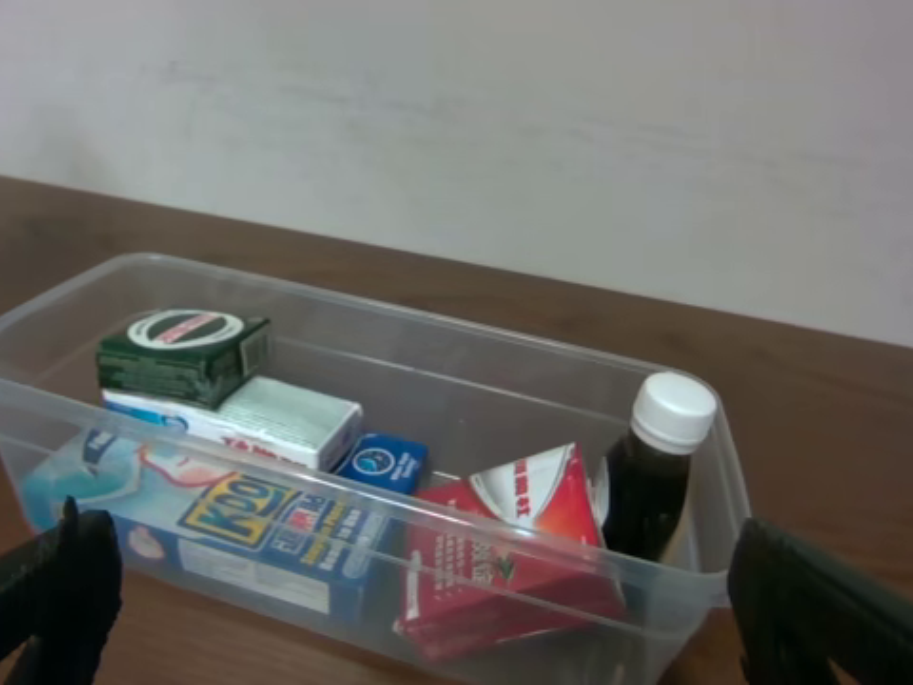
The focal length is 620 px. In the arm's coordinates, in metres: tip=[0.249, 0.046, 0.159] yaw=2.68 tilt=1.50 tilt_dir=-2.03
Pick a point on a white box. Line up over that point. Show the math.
White box: pixel (280, 417)
Spot straight below the gripper: below the picture
Gap right in the picture ~ -0.065 m
Gap up in the picture ~ 0.175 m
Picture right, in the arm's axes = (cos(yaw), sin(yaw)) = (cos(2.68), sin(2.68)) = (-0.895, 0.445)
Picture up, in the arm's axes = (-sin(yaw), cos(yaw)) = (-0.445, -0.895)
Move = gap right * picture right + gap up * picture up = -0.065 * (-0.895, 0.445) + 0.175 * (-0.445, -0.895) = (-0.020, -0.186) m
New position = tip + move = (0.249, 0.046) + (-0.020, -0.186) = (0.229, -0.140) m
Distance to move = sqrt((-0.020)**2 + (-0.186)**2) = 0.187 m
Already lined up (within 0.02 m)? 0.187 >= 0.02, so no
